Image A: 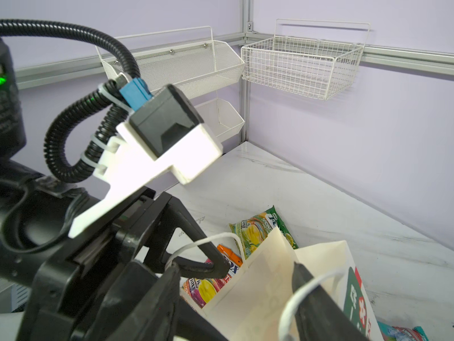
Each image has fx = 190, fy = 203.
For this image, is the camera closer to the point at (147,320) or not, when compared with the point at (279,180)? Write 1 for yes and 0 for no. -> 1
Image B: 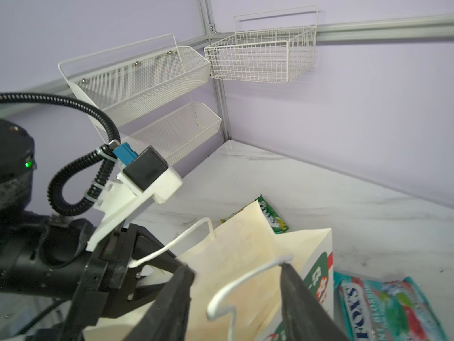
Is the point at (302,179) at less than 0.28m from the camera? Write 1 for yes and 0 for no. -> 0
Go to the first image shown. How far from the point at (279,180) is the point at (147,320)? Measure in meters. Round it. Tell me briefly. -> ~0.67m
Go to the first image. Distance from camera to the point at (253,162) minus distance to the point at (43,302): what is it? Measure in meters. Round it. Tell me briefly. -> It's 0.69m farther away.
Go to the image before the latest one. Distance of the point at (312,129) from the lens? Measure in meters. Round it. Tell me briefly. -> Roughly 0.65m from the viewpoint.
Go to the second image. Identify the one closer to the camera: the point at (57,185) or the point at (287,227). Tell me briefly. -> Looks like the point at (57,185).
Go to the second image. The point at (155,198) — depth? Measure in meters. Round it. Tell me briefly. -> I'd say 0.18m.
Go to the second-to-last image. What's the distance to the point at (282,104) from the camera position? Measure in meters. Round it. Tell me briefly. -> Somewhere near 0.70m.
